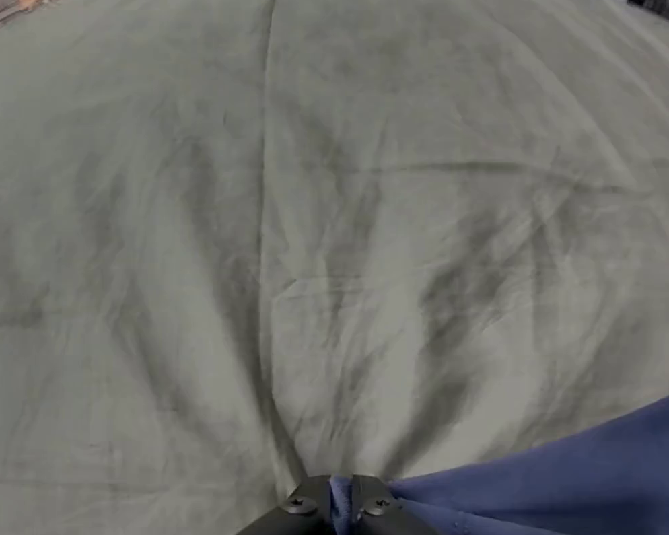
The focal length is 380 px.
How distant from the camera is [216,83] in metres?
0.21

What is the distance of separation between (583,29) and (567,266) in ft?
1.38

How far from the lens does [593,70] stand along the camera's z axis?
10.44 inches

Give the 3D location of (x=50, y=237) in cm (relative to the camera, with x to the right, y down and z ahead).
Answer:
(-12.4, -1.7, 14.0)

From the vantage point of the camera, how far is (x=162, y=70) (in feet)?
0.74

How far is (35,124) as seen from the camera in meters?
0.20

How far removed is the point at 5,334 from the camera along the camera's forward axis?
0.380 feet

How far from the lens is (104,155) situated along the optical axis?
0.564 feet

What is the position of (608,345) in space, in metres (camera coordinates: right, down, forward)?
(0.102, 0.026, 0.116)

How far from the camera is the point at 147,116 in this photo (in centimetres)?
19.0

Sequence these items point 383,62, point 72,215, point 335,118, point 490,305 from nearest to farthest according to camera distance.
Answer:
1. point 490,305
2. point 72,215
3. point 335,118
4. point 383,62

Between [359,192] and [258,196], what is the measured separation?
0.131 ft

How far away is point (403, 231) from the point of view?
0.14 m

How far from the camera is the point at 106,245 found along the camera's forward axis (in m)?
0.14

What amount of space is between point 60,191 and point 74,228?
0.03 m

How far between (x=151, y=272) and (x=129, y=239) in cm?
2.1

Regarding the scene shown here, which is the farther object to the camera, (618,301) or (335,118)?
(335,118)

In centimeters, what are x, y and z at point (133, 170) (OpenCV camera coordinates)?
(-9.4, -4.8, 16.2)

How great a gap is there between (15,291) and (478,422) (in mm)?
183

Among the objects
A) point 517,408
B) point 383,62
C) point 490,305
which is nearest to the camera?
point 517,408

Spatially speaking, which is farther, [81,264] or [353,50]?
[353,50]

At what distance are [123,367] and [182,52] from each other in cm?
23.8

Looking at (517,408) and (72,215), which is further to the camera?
(72,215)
